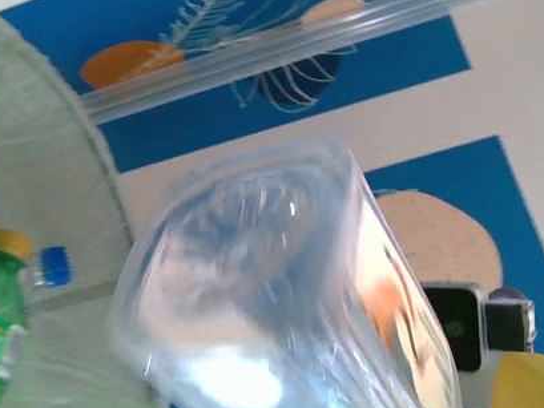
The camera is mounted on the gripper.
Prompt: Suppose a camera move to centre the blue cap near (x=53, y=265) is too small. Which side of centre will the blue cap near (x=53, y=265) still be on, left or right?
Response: left

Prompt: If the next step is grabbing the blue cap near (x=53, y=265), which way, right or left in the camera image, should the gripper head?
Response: left

